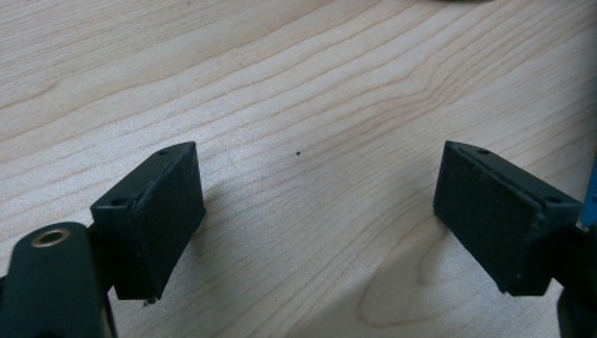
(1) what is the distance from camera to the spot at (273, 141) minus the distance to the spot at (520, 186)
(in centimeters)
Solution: 4.8 cm
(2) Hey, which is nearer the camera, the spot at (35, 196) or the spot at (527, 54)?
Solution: the spot at (35, 196)
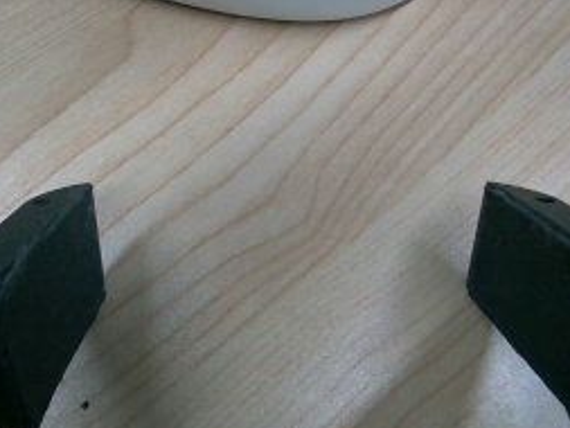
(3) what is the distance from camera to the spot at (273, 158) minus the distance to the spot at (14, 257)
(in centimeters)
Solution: 5.1 cm
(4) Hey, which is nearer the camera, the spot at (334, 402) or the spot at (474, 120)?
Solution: the spot at (334, 402)
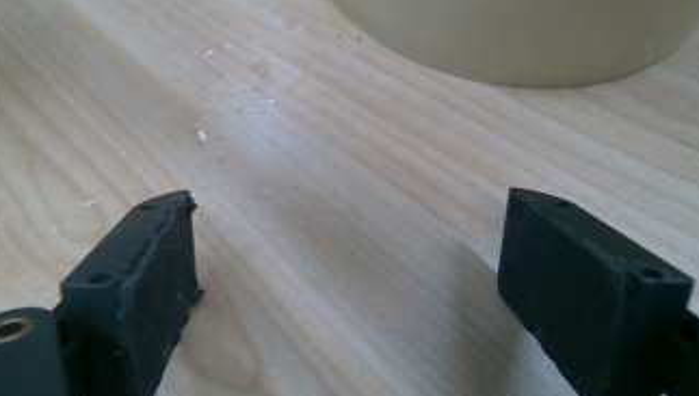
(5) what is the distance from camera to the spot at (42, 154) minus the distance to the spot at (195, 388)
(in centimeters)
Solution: 2.2 cm
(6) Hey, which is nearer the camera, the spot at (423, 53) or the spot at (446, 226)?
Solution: the spot at (446, 226)
